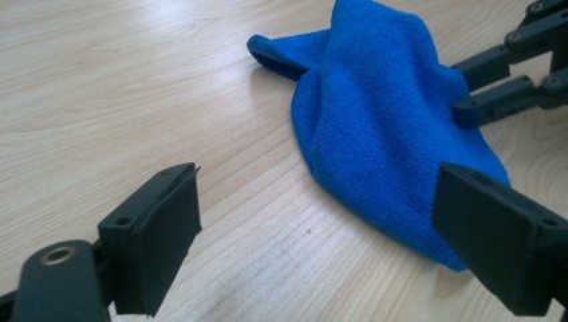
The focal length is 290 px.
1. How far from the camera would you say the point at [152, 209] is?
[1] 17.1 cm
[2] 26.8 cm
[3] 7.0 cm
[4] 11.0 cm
[3]
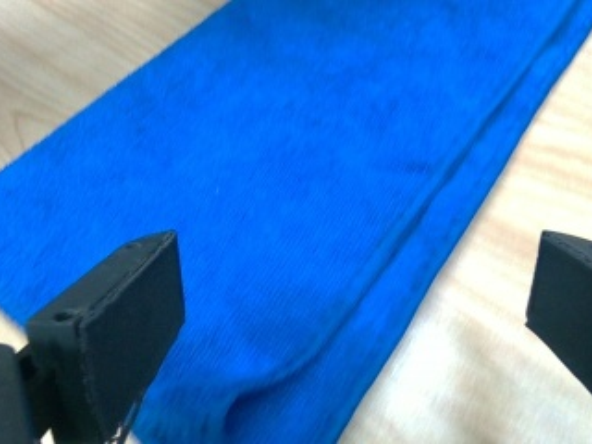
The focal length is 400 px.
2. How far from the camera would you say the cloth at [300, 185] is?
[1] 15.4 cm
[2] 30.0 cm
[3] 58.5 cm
[1]
